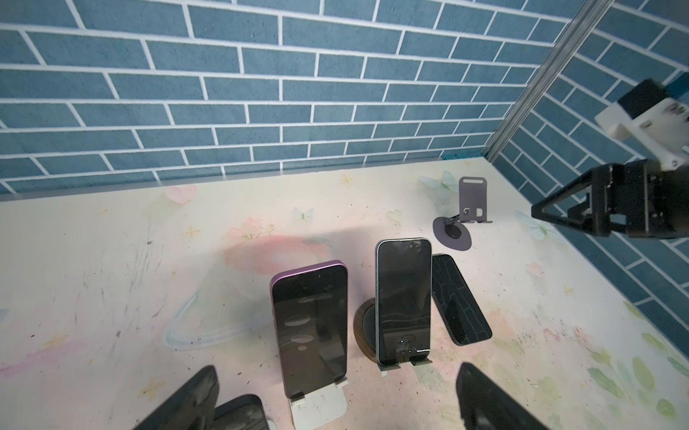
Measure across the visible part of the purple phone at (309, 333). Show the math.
Real size ≈ 7.0 cm
Opposite edges: (277, 338), (347, 328)
Apparent size = √((347 - 277)² + (338 - 328)²) = 71 px
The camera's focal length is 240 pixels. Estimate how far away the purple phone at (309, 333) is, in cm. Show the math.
Distance from the camera = focal length · real size / apparent size = 240 · 7.0 / 71 = 23.7 cm
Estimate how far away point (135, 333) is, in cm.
30.9
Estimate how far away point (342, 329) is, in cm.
24.5
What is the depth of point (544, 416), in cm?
33.1
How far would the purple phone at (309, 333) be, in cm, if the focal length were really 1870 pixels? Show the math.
Distance from the camera = focal length · real size / apparent size = 1870 · 7.0 / 71 = 184.4 cm
